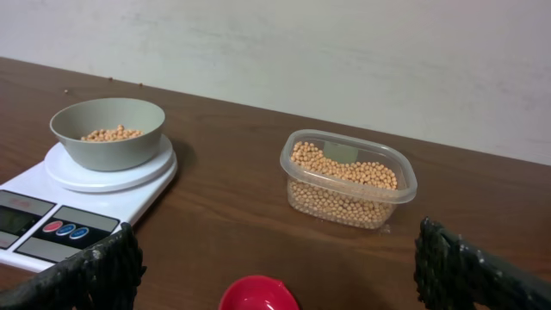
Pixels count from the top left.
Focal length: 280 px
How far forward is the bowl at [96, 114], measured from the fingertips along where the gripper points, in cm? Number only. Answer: 27.3
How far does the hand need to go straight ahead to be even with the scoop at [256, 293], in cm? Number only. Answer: 8.9
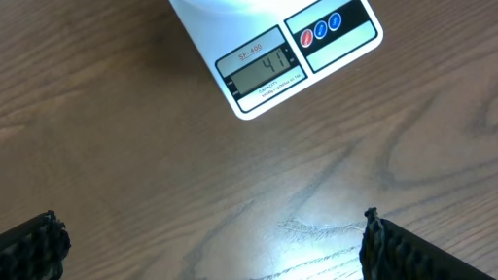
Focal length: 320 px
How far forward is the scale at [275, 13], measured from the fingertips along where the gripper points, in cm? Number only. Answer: 22.6
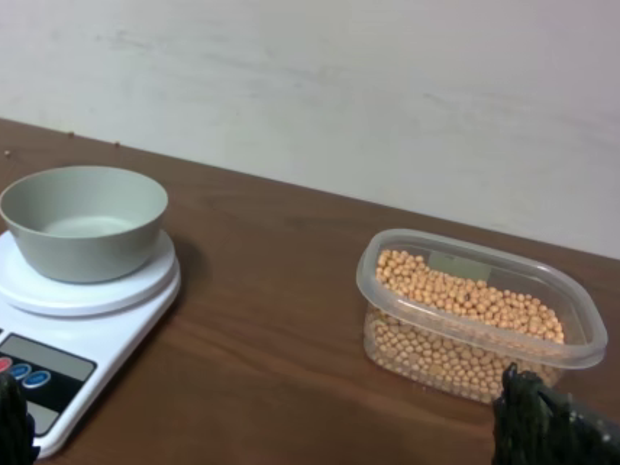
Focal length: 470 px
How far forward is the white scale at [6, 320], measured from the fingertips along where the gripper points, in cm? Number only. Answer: 19.4
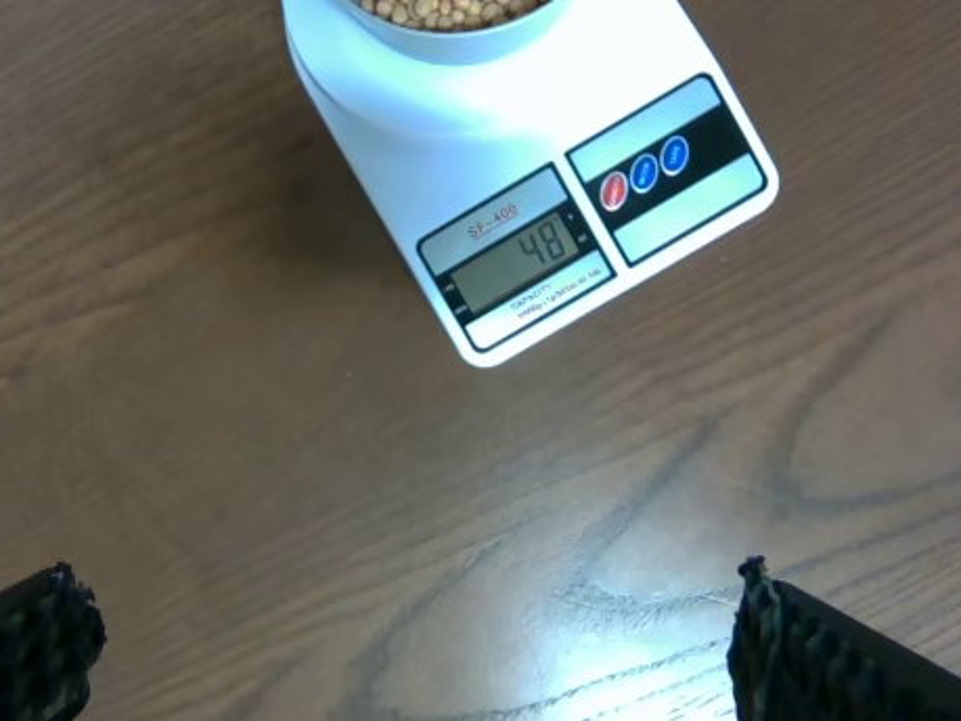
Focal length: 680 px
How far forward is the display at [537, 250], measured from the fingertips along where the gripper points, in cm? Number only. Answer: 20.9
